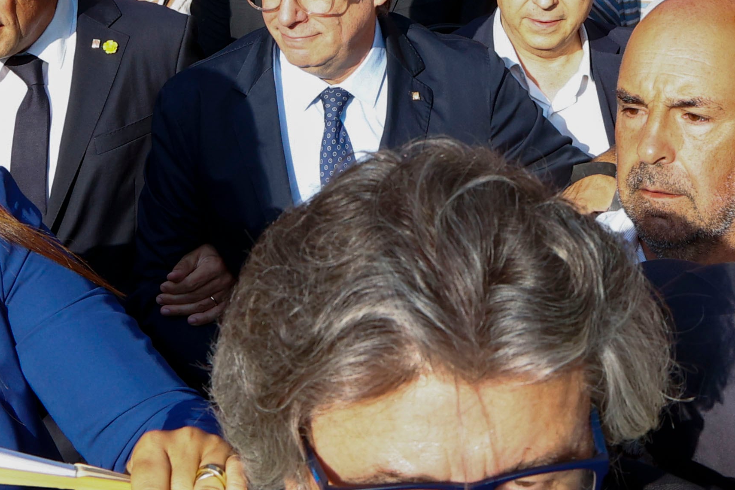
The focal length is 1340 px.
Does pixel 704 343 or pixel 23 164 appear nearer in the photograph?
pixel 704 343

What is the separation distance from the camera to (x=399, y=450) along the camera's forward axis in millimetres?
1624

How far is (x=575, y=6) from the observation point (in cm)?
364

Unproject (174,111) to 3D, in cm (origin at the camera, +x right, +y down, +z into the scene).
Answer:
(-47, -33, 328)

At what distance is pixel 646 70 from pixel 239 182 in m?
1.05

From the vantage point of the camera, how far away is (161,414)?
1.86 meters

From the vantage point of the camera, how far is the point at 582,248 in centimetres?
167

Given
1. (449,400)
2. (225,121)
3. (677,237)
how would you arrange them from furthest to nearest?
(225,121)
(677,237)
(449,400)

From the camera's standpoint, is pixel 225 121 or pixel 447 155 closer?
pixel 447 155

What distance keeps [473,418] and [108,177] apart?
211cm

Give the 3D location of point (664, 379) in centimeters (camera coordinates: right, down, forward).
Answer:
(36, 16, 174)

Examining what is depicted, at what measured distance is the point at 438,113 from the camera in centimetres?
331

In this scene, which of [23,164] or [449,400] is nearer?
[449,400]

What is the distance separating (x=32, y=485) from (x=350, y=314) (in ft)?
1.51

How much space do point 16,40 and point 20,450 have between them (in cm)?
170

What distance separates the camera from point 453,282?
1.60 m

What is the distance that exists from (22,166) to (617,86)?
1537 mm

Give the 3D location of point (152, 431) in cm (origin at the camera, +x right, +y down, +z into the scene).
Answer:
(-29, 25, 181)

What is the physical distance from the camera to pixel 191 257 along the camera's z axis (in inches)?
125

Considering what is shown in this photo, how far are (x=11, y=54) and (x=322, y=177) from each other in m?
0.94

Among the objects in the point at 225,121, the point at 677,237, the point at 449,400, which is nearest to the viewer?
the point at 449,400

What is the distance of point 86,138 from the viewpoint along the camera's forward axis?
3523mm

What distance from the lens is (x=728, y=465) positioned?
1.87 metres
